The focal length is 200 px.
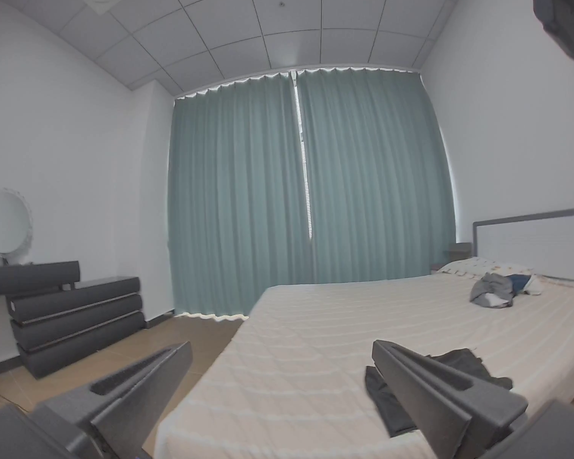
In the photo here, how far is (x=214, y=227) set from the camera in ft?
6.86

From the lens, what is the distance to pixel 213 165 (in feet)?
7.08

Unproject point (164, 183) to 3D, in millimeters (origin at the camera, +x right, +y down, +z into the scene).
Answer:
(-1473, -587, 2144)

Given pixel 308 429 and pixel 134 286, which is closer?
pixel 308 429

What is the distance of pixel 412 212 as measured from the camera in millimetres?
1892

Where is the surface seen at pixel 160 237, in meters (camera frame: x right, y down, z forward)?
(-1.446, 0.069, 2.010)

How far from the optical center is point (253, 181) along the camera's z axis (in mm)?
2084

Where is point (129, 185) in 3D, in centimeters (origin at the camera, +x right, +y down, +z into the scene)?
(-167.2, -50.7, 174.1)

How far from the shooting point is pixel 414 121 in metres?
1.94

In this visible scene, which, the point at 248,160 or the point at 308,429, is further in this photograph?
the point at 248,160

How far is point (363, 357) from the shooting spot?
0.48m

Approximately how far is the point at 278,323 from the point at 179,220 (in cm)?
190.6

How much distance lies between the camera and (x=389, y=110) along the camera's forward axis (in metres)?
1.98

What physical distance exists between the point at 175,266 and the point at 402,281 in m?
2.37

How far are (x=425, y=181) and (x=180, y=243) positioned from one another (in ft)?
9.32

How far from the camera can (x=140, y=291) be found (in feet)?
5.44

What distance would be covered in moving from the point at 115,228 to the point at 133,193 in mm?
449

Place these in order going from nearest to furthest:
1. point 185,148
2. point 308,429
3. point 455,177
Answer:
point 308,429 < point 455,177 < point 185,148

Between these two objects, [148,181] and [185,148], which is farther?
[185,148]

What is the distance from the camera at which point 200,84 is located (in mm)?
2144

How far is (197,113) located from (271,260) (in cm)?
208.8

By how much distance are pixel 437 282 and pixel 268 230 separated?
1600 mm

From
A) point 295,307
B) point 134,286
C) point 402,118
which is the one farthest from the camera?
point 402,118
